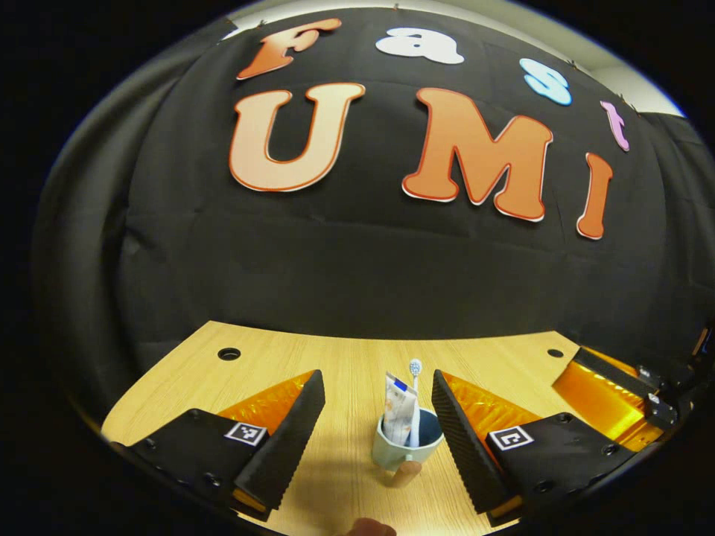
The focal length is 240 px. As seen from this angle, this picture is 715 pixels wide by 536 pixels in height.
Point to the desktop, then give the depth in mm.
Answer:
(355, 357), 543 mm

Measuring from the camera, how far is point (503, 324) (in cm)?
62.6

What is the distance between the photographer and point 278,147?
0.462 meters

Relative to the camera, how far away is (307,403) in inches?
4.25

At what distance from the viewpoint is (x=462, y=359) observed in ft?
1.733

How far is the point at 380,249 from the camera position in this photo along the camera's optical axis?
1.790 feet

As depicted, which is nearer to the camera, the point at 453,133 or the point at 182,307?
the point at 453,133

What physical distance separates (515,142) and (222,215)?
764mm

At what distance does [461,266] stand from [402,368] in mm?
319

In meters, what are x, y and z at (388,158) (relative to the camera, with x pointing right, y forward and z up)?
(0.060, 0.463, 0.269)

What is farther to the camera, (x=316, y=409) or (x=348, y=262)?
(x=348, y=262)

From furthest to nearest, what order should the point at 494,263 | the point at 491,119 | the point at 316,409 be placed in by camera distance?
the point at 494,263 → the point at 491,119 → the point at 316,409

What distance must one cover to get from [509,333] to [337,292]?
57.7 centimetres

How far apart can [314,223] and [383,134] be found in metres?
0.276

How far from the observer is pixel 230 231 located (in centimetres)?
53.9

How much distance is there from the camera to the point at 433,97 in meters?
0.390

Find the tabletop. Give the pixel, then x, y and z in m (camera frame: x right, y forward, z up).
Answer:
(266, 357), at (-0.223, 0.502, -0.238)

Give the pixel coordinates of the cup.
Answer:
[406, 450]

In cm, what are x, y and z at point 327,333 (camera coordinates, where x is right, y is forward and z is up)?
(-8.9, 64.7, -20.8)

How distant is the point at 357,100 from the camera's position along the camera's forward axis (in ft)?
1.348
